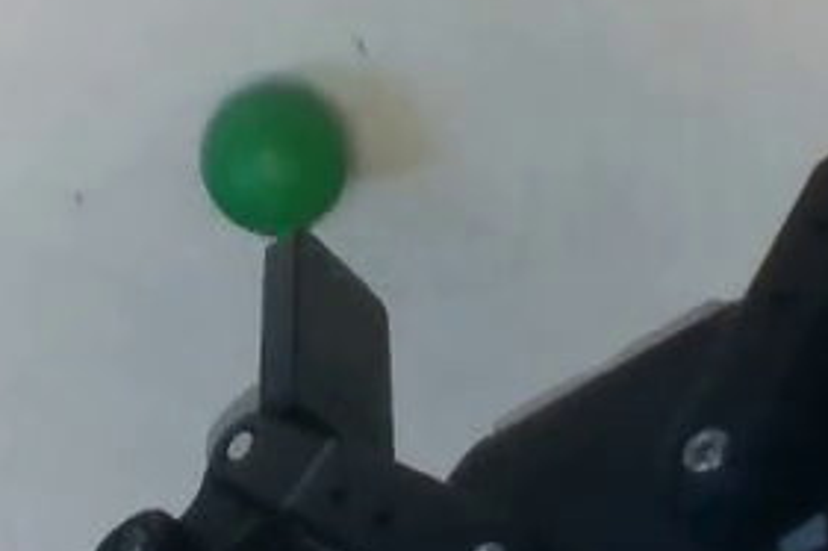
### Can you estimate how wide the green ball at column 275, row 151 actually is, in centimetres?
4.6 cm

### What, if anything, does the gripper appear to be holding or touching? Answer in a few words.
Seems to touch a green ball

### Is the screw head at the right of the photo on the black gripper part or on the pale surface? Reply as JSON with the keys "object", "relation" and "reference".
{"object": "screw head", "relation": "on", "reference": "black gripper part"}

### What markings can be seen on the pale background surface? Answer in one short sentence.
It is mostly plain, with a couple of small dark specks.

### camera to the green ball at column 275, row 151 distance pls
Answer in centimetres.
49.7 cm

